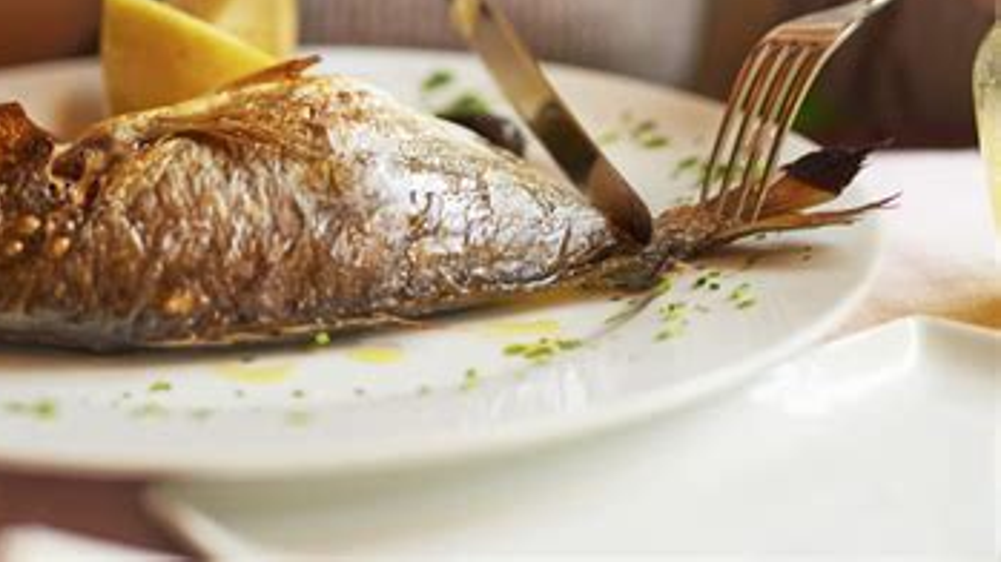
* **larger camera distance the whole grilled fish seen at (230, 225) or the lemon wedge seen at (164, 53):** lemon wedge
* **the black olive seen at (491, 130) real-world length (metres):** 0.02
